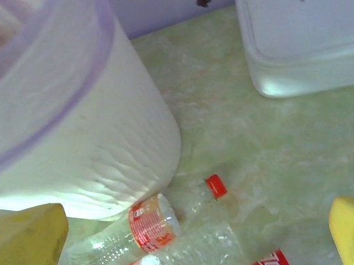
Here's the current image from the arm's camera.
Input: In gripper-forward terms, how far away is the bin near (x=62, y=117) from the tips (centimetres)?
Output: about 10.3 centimetres
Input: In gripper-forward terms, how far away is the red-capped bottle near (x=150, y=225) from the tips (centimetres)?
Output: about 16.5 centimetres
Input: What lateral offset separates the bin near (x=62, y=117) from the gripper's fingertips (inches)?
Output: left 3.8 inches
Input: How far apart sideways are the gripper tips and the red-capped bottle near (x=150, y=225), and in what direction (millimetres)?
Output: left 53 millimetres
